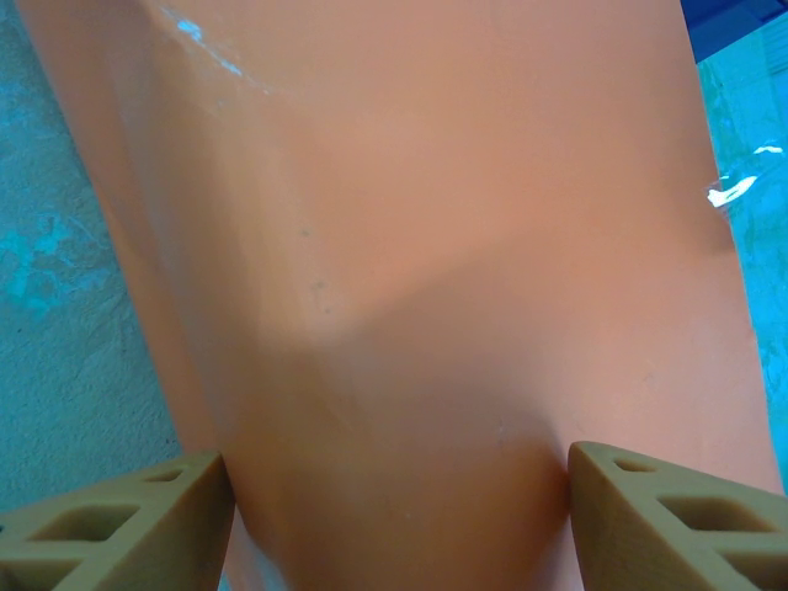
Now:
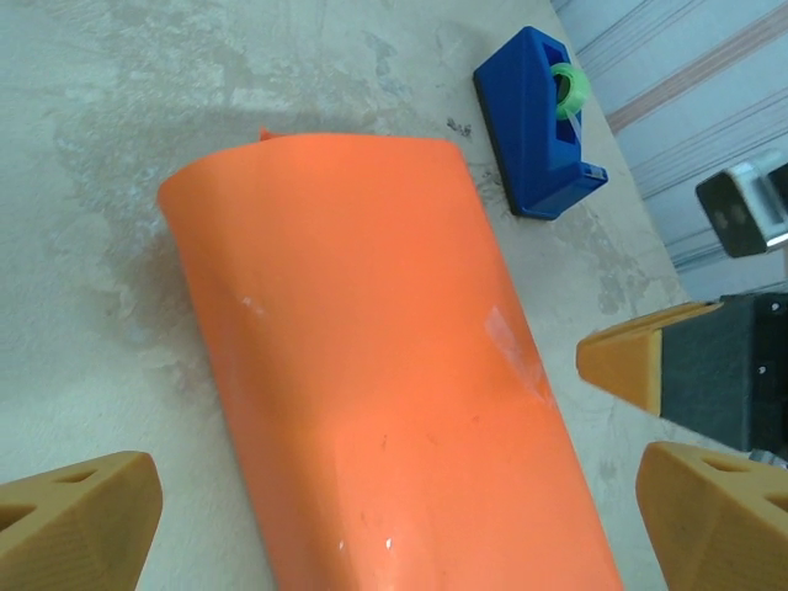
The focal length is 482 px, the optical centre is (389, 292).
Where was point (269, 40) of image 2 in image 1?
out of view
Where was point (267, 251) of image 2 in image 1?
out of view
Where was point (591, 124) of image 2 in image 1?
out of view
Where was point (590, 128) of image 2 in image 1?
out of view
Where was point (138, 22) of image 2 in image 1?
out of view
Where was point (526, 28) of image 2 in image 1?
out of view
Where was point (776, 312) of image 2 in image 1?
out of view
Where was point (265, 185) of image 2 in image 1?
out of view
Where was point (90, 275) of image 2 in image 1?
out of view
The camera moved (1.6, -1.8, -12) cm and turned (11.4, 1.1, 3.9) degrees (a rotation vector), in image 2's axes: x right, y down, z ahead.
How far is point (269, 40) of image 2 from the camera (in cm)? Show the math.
Same point in image 1: out of view, so can't triangulate
Depth by eye ≈ 31.4 cm
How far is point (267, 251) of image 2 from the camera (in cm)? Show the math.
Same point in image 1: out of view, so can't triangulate
Depth by eye ≈ 18.0 cm
